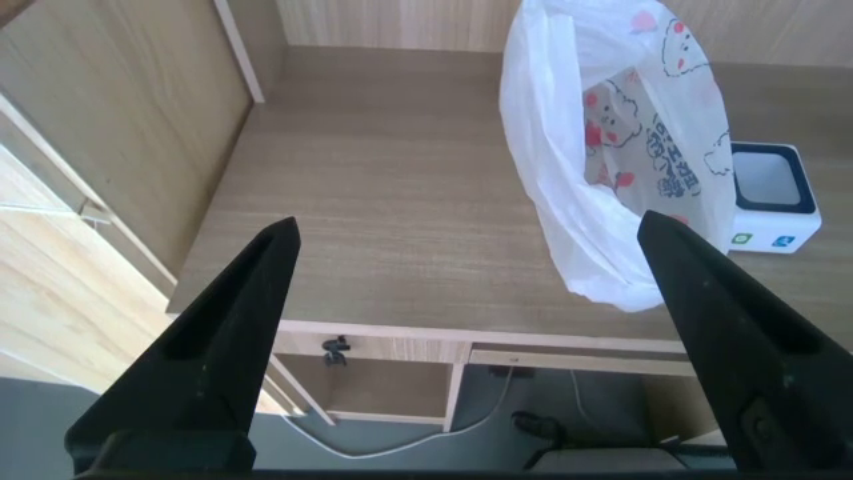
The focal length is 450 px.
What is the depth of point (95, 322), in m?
0.57
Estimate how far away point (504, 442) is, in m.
0.97
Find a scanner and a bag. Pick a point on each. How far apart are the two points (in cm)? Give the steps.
Scanner: at (771, 194), depth ≈ 44.0 cm
Bag: at (613, 148), depth ≈ 53.2 cm
Offset in the image plane ≈ 13.6 cm
Depth offset = 53.2 − 44.0 = 9.2 cm
Straight-line distance = √(offset in the image plane² + depth offset²) = √(13.6² + 9.2²) = 16.4 cm
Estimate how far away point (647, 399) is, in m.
1.01
